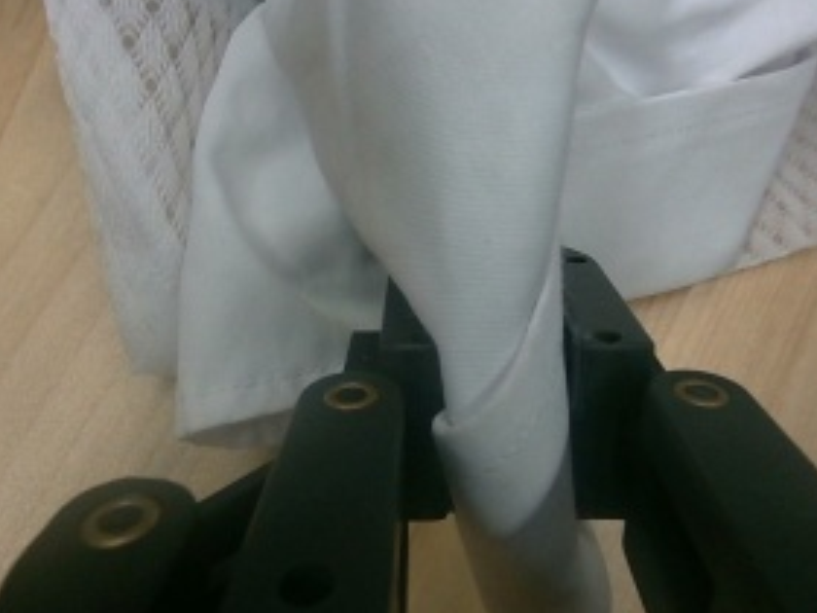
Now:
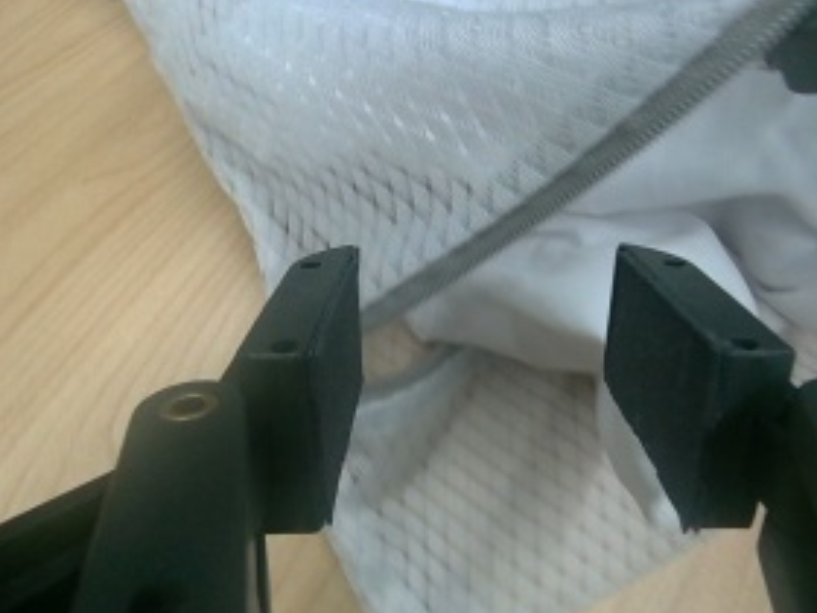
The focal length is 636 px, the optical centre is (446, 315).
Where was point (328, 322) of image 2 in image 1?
on the gripper
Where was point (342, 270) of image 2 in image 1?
on the gripper
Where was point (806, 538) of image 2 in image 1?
on the gripper
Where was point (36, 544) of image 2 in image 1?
on the gripper
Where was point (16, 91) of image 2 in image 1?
out of view
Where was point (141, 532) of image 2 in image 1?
on the gripper
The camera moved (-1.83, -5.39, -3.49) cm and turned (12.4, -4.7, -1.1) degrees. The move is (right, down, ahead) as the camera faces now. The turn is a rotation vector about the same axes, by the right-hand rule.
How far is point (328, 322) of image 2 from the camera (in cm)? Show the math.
Match in image 1: it moves with the camera, so can't triangulate
Depth ≈ 8.7 cm
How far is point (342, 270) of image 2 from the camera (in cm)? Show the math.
Match in image 1: it moves with the camera, so can't triangulate
Depth ≈ 10.2 cm
